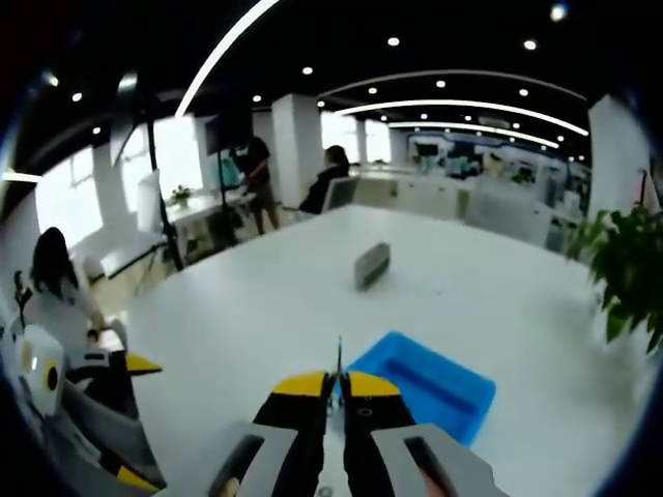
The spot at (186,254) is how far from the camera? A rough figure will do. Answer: That's 174cm.
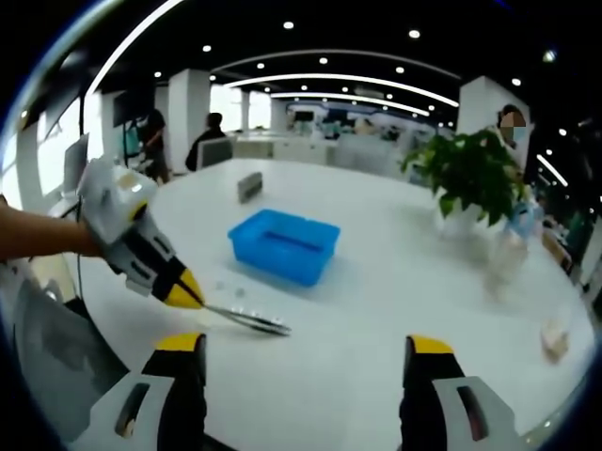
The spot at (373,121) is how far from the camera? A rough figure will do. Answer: That's 435cm.
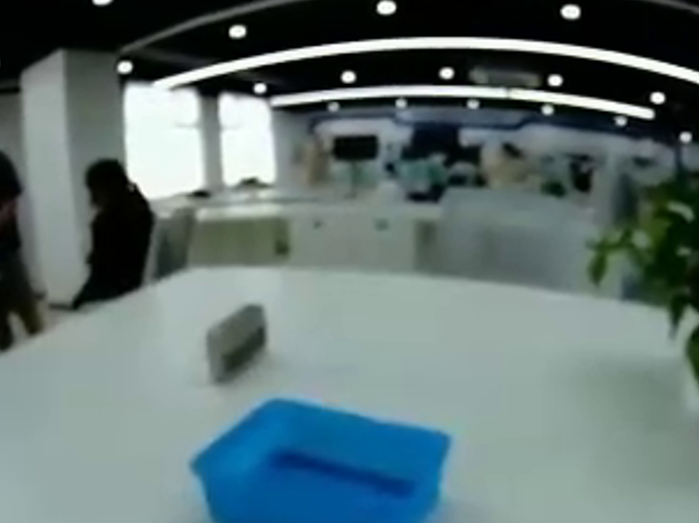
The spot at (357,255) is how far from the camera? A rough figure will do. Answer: That's 279cm.
